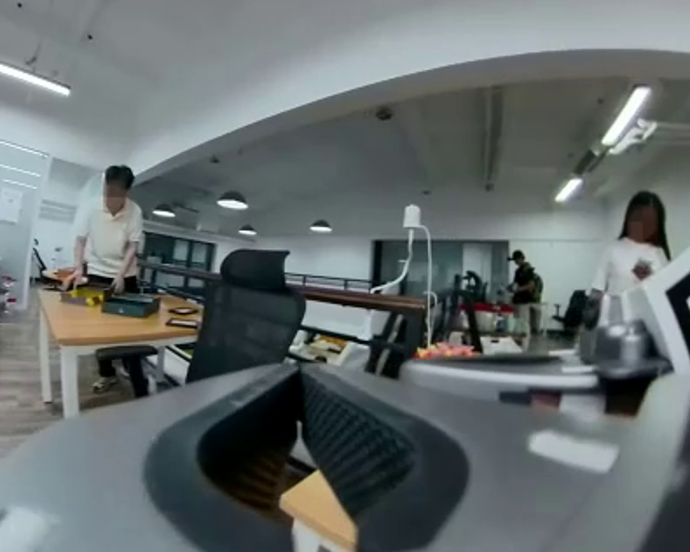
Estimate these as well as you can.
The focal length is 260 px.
- larger camera distance point (x=224, y=304) or point (x=144, y=86): Point (x=144, y=86)
- point (x=233, y=306) observed depth: 3 ft
- d(point (x=245, y=67), point (x=158, y=48)): 5 ft
- point (x=63, y=135) depth: 7 ft
- estimated depth of point (x=158, y=48): 6 ft
- depth reading for point (x=245, y=67): 6 ft
